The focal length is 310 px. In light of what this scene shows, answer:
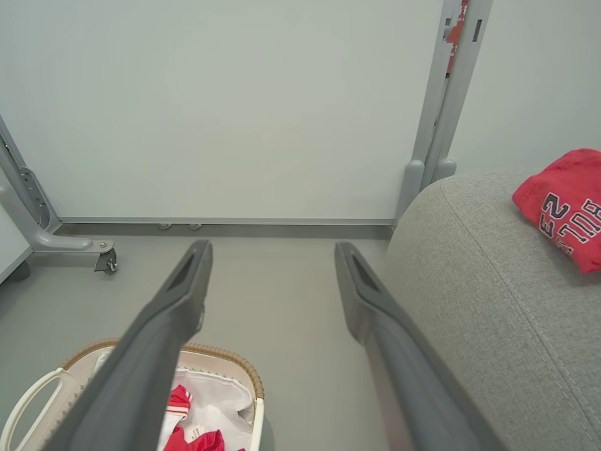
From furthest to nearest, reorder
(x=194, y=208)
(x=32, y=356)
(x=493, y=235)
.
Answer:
(x=194, y=208) > (x=32, y=356) > (x=493, y=235)

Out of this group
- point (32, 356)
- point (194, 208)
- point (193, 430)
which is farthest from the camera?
point (194, 208)

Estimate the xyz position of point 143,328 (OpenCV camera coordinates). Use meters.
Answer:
(-0.038, 0.025, 0.070)

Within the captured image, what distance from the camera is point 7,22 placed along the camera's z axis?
513 millimetres

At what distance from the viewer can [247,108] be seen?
0.63 m

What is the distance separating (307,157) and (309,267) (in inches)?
10.34

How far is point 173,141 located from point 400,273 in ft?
1.81

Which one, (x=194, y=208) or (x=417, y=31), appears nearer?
(x=417, y=31)

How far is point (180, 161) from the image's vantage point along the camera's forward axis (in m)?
0.70

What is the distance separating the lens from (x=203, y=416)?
0.43 m

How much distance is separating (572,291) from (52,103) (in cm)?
90.8

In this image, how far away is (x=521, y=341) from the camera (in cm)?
25.6

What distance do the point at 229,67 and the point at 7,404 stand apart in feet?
2.47

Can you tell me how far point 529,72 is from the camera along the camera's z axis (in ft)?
1.99

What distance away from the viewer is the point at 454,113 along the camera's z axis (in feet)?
2.14

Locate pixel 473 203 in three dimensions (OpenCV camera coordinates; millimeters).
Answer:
(200, -25, 381)

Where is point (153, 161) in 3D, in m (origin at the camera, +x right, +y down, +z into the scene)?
(-0.355, -0.154, 0.701)

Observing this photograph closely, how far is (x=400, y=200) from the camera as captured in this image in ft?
2.48

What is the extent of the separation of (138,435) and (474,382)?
297mm

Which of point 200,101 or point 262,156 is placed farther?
point 262,156

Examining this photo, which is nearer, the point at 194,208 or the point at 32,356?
the point at 32,356

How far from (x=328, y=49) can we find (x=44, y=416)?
729mm

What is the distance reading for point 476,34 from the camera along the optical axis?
57.3 centimetres
